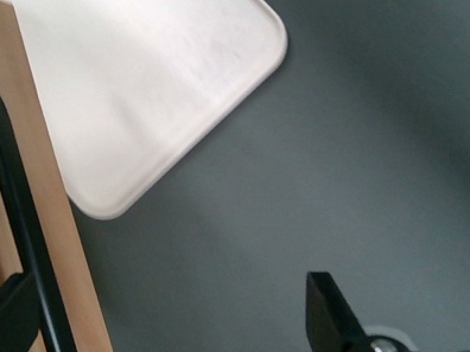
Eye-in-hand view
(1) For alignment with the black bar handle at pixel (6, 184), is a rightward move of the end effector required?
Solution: No.
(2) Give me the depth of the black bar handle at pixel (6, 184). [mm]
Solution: The black bar handle at pixel (6, 184) has a depth from the camera of 196 mm.
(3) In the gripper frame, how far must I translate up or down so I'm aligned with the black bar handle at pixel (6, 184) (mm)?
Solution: Seen from the wrist camera, the black bar handle at pixel (6, 184) sits off the gripper axis vertically, at 22 mm up.
